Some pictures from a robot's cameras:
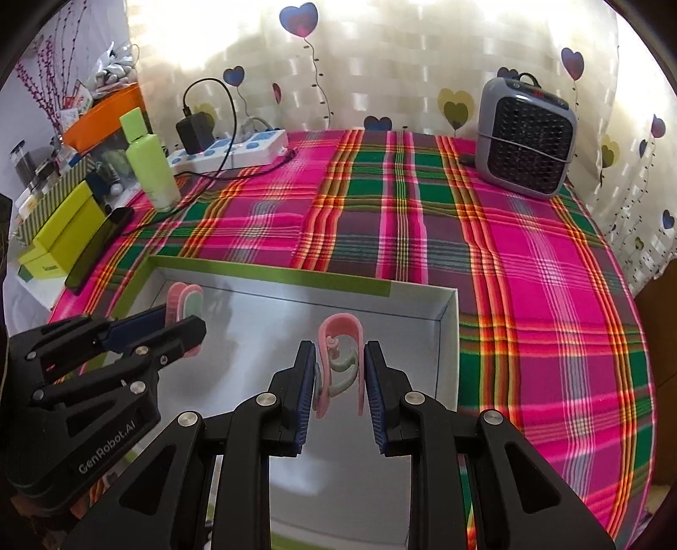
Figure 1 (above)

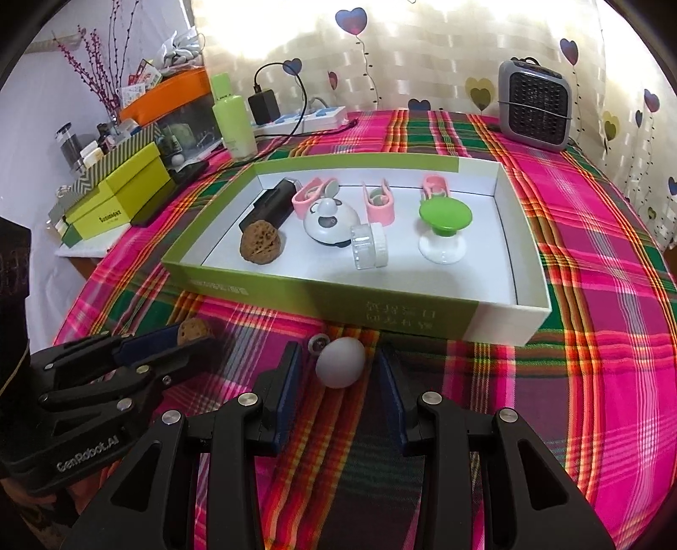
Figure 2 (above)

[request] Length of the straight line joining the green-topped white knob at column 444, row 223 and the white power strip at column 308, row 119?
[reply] 357 mm
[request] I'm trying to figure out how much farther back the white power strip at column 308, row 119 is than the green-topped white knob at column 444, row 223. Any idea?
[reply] 239 mm
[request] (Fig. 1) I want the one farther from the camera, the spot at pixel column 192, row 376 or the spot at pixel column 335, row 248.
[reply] the spot at pixel column 335, row 248
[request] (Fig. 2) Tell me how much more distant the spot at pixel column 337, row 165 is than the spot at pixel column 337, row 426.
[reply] 110 mm
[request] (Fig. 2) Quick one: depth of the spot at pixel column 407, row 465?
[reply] 91 mm
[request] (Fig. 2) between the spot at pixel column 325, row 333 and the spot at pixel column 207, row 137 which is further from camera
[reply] the spot at pixel column 207, row 137
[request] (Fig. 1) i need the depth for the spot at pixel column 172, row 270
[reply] 191 mm
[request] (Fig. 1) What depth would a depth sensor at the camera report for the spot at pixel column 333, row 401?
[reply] 138 mm
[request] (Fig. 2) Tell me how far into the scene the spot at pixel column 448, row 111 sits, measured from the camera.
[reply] 411 mm
